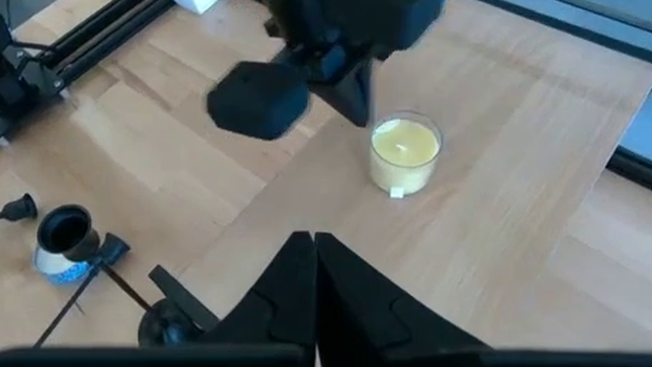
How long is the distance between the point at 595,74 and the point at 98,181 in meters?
0.536

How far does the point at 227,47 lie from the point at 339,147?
359mm

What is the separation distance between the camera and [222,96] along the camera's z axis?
0.266 meters

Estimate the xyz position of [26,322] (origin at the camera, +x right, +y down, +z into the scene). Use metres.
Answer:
(-0.318, 0.148, 0.458)

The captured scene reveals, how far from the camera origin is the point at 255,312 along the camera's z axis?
6.7cm

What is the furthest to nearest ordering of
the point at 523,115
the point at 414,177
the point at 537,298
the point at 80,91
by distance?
the point at 80,91, the point at 537,298, the point at 523,115, the point at 414,177

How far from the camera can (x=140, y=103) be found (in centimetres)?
61.4

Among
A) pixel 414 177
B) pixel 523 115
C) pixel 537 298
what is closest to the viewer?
pixel 414 177

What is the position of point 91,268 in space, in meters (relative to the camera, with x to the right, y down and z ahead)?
(-0.255, 0.093, 0.479)

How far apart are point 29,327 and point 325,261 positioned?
50.1cm

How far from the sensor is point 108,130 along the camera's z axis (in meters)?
0.592

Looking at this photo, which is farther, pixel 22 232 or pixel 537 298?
pixel 22 232

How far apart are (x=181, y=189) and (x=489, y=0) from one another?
15.28 inches

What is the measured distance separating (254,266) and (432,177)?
0.505ft

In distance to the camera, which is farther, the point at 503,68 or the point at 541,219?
the point at 503,68

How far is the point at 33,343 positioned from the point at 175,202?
0.680ft

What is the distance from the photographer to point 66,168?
22.04 inches

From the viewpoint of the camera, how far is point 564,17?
0.441 metres

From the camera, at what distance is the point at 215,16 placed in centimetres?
70.0

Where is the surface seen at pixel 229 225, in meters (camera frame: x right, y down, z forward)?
(-0.075, 0.032, 0.353)

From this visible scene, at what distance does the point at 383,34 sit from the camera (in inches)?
10.31

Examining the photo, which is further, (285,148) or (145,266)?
(285,148)

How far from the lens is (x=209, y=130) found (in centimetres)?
58.6
